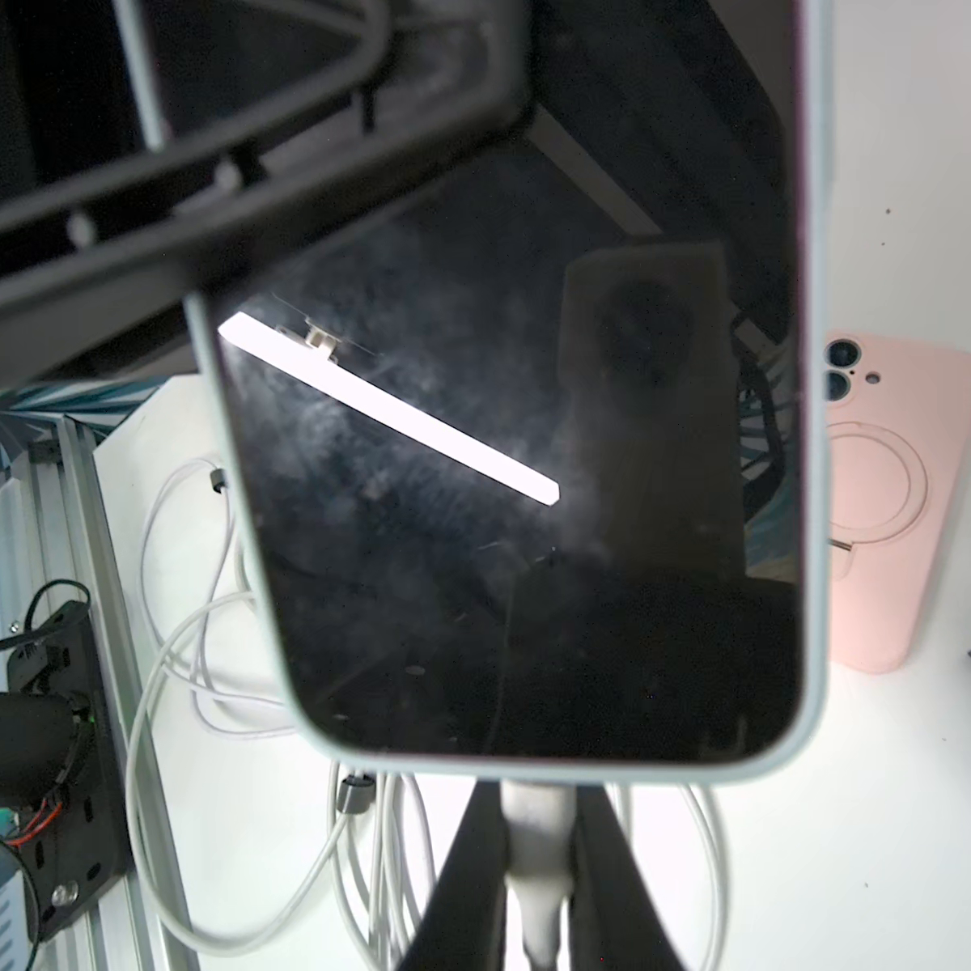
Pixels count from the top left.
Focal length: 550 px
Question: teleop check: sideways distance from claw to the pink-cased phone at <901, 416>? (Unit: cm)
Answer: 17.3 cm right

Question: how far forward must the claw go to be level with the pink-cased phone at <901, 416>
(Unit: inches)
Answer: 7.3 in

